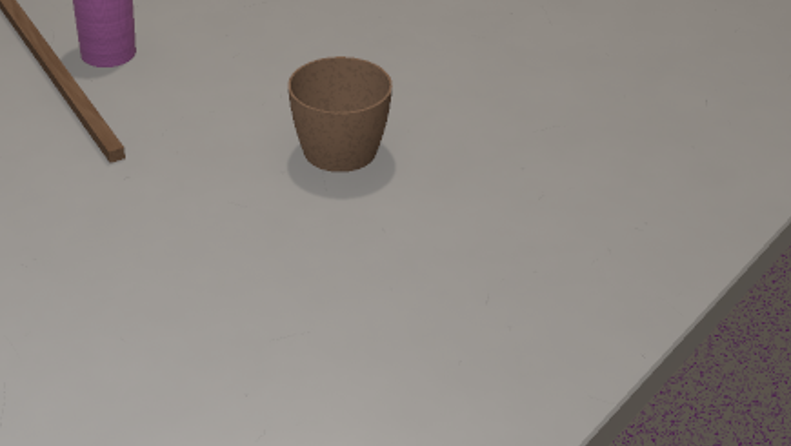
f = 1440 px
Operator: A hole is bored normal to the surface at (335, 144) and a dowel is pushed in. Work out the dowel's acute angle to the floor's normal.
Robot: 79°
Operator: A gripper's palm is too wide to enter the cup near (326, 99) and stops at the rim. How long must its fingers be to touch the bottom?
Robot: 5.2cm
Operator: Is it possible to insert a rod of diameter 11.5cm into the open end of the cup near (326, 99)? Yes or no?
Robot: No
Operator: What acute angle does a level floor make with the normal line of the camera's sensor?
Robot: 39°
